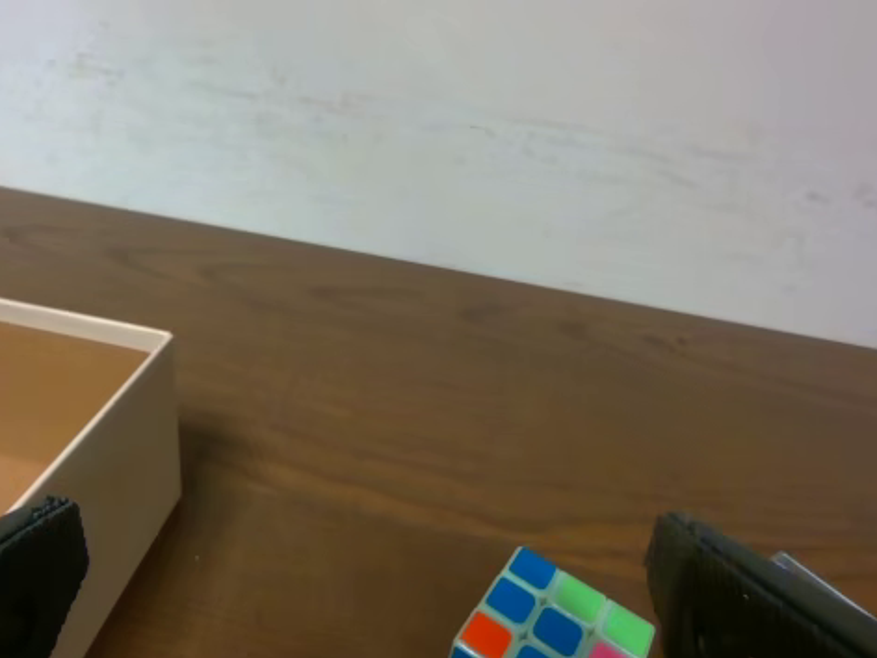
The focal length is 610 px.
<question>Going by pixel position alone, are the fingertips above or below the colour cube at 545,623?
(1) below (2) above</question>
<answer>2</answer>
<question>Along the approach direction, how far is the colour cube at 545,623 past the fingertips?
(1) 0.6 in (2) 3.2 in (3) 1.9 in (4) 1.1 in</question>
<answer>2</answer>
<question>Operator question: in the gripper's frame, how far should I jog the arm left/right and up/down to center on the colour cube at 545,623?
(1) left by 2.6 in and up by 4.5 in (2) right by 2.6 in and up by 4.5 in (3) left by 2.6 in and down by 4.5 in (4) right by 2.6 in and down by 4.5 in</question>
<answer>4</answer>
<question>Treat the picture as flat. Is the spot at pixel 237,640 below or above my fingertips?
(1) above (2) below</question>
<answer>2</answer>
